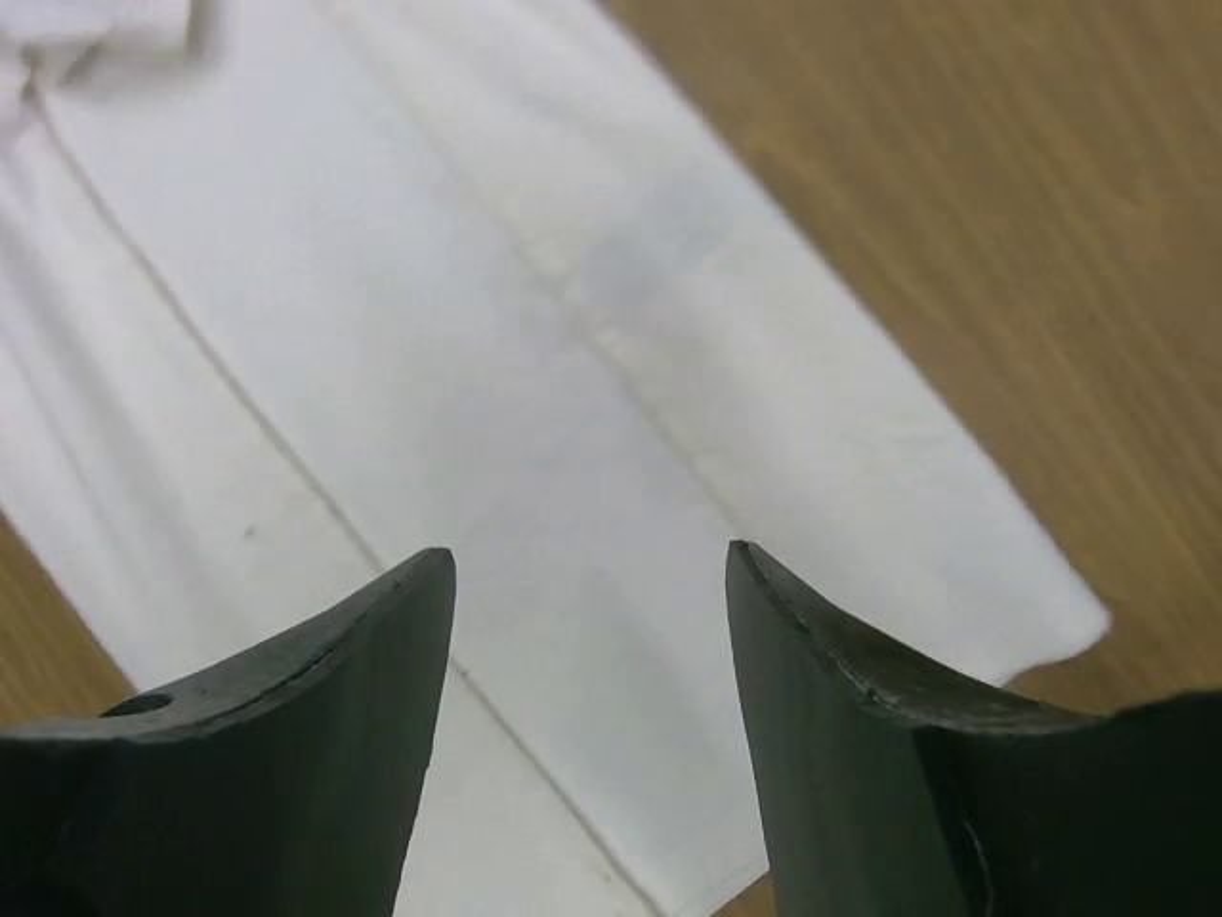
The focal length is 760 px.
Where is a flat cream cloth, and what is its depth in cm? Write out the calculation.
Position in the image: (533, 381)
Endpoints: (124, 671), (737, 165)
Apparent size = √((737 - 124)² + (671 - 165)²) = 795 px
Actual size ≈ 30.6 cm
Depth = focal length × actual size / apparent size = 760 × 30.6 / 795 = 29.3 cm
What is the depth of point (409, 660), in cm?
11.6
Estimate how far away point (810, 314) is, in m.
0.260
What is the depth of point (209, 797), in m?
0.060
